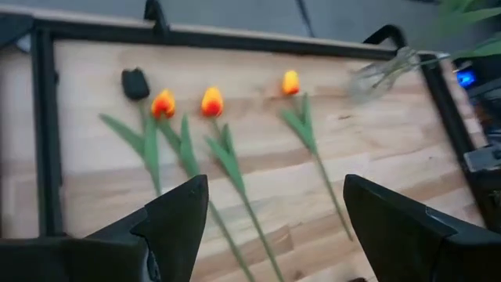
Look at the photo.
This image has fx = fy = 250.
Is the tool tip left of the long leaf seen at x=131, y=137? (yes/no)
No

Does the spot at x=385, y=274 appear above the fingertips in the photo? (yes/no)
No.

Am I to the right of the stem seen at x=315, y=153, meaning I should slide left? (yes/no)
No

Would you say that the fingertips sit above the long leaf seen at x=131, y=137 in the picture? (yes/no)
No.

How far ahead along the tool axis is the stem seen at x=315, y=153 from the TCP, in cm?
Close to 34 cm.

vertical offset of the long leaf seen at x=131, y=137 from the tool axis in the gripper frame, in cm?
Move 5 cm down.

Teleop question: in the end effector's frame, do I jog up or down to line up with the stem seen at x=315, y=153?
You'd move down.

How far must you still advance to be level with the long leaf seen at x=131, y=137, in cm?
23 cm forward.

